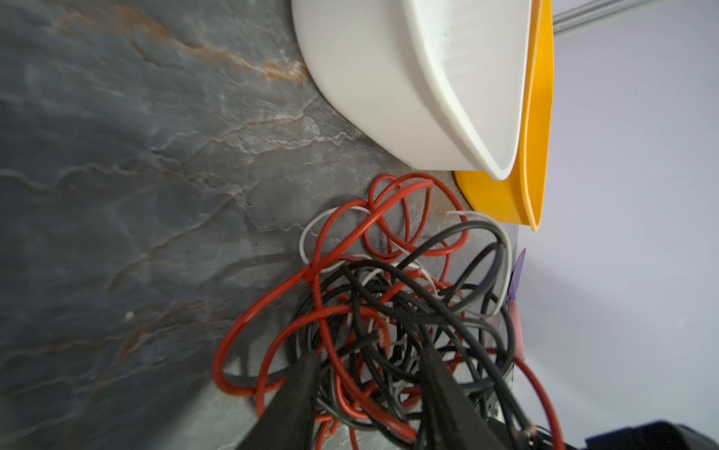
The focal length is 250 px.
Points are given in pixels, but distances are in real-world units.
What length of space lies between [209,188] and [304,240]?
1.83 inches

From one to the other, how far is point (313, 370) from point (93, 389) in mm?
61

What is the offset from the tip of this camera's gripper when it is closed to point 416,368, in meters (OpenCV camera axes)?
(0.027, 0.018, 0.032)

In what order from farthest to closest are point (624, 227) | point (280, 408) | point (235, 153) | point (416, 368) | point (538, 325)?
point (538, 325) > point (624, 227) > point (416, 368) > point (235, 153) > point (280, 408)

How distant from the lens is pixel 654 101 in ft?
1.657

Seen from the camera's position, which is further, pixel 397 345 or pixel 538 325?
pixel 538 325

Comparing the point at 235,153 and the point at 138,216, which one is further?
the point at 235,153

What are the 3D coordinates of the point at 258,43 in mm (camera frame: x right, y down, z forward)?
(-43, -67, 102)

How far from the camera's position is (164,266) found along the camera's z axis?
0.082 m

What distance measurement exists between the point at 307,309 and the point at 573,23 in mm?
840

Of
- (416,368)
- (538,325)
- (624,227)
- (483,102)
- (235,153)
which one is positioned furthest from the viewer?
(538,325)

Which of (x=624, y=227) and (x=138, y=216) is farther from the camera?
(x=624, y=227)

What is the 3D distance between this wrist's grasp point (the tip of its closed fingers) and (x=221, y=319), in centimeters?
5.6

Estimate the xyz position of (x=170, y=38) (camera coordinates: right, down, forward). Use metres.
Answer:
(-0.062, -0.055, 0.080)

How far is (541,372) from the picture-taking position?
0.577 metres

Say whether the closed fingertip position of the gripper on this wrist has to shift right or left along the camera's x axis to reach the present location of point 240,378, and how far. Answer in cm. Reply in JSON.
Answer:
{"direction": "left", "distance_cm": 4.9}

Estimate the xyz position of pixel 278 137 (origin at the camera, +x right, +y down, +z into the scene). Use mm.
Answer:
(-37, -34, 110)

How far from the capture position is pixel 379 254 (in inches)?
6.35

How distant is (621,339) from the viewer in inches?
19.69

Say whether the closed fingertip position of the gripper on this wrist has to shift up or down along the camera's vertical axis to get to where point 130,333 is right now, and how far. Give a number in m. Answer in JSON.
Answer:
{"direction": "up", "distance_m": 0.019}

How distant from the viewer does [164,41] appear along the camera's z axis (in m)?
0.079

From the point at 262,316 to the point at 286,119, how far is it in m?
0.081

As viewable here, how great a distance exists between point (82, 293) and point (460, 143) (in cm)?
13.7

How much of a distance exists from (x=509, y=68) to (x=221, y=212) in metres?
0.213

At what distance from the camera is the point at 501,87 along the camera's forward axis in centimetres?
18.9

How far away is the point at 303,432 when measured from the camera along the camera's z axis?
7.7cm

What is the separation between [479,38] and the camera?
0.677ft
